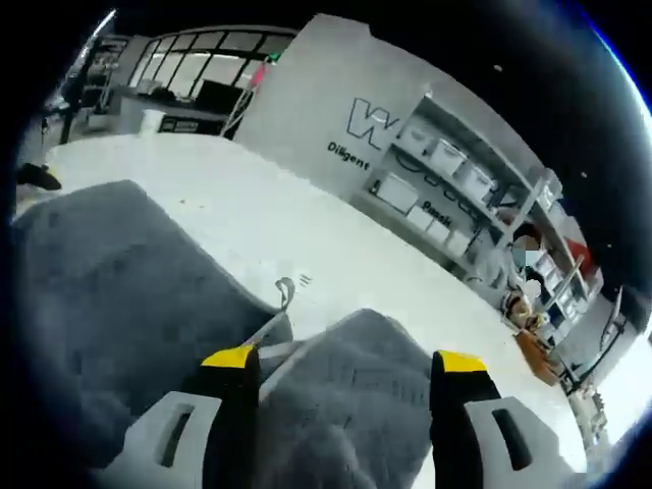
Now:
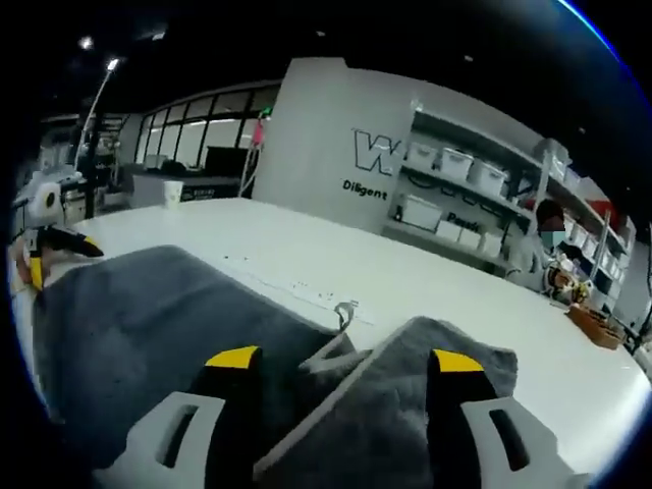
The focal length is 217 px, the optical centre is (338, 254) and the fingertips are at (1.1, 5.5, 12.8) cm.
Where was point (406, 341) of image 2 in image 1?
[348, 337]
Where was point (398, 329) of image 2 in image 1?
[342, 320]
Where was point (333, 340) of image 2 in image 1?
[272, 320]
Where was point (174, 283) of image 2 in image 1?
[122, 230]
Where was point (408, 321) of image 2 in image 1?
[353, 312]
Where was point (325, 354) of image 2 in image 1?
[263, 335]
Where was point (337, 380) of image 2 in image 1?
[270, 371]
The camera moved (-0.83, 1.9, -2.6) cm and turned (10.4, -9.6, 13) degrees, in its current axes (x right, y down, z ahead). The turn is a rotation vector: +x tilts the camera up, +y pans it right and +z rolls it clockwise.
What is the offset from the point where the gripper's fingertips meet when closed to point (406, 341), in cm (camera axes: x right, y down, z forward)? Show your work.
In image 1: (348, 337)
Lens distortion: too large to triangulate
Depth by eye ≈ 22.2 cm
Right of the camera ≈ 7.6 cm
Down from the camera ≈ 9.9 cm
Offset = (right, down, depth) - fingertips = (7.6, 9.9, 22.2) - (1.1, 5.5, 12.8) = (6.5, 4.4, 9.4) cm
If I closed now, would that point be between the fingertips? no
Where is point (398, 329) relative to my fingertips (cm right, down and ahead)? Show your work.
In image 1: (342, 320)
Lens distortion: too large to triangulate
Depth by eye ≈ 25.1 cm
Right of the camera ≈ 7.5 cm
Down from the camera ≈ 9.4 cm
Offset = (right, down, depth) - fingertips = (7.5, 9.4, 25.1) - (1.1, 5.5, 12.8) = (6.4, 3.9, 12.3) cm
If I closed now, would that point be between the fingertips? no
